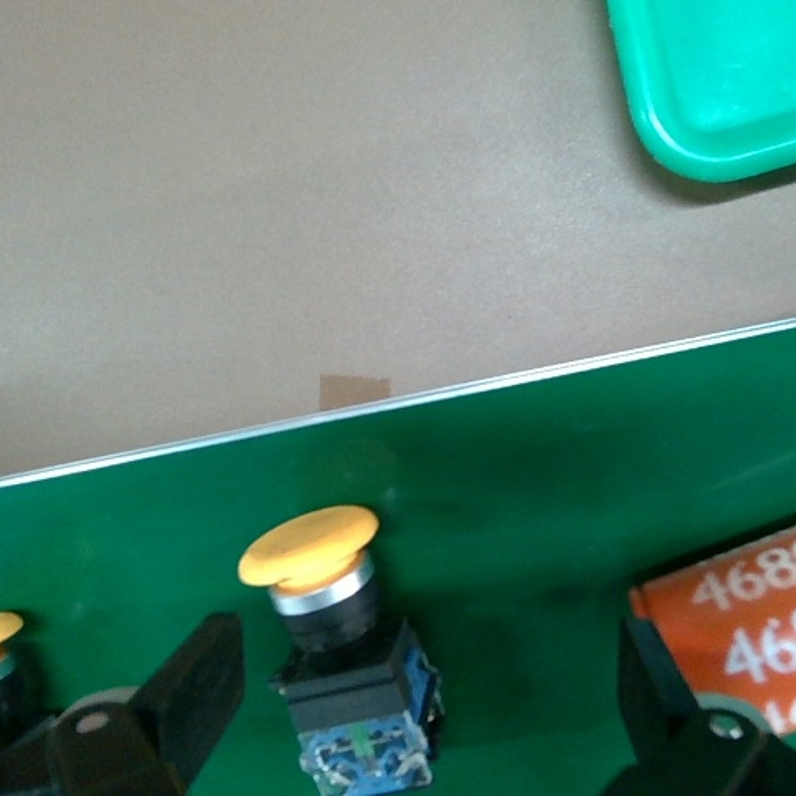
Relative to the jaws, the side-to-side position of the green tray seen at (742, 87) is 4 in right.
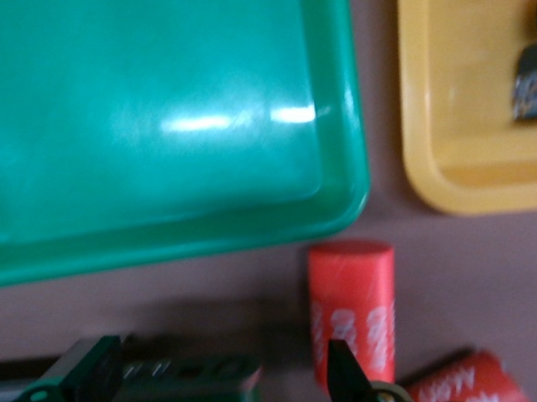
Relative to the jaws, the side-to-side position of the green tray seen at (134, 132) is 2 in left.
